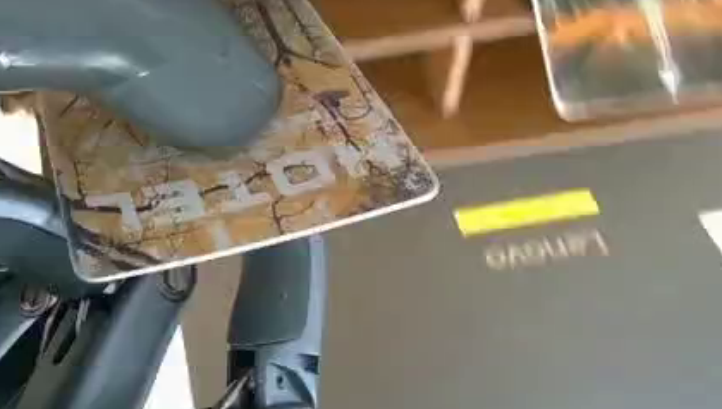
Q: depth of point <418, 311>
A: about 0.36 m
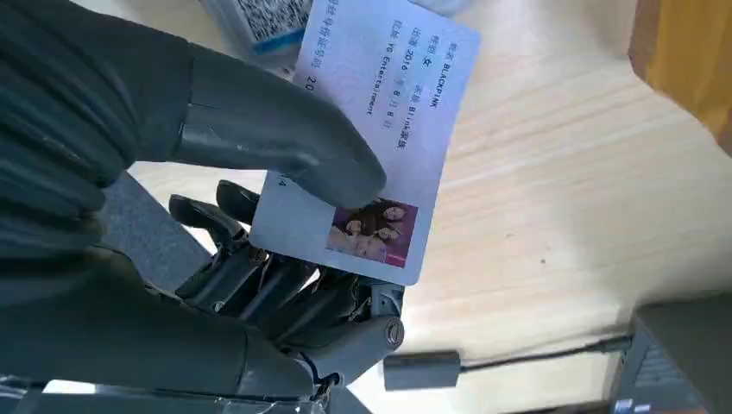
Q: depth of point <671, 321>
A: about 0.27 m
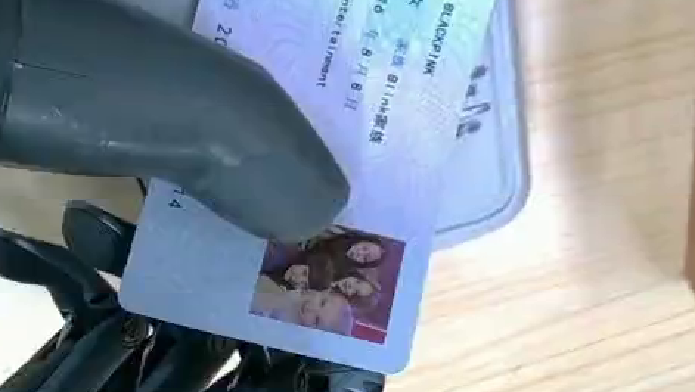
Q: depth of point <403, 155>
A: about 0.13 m
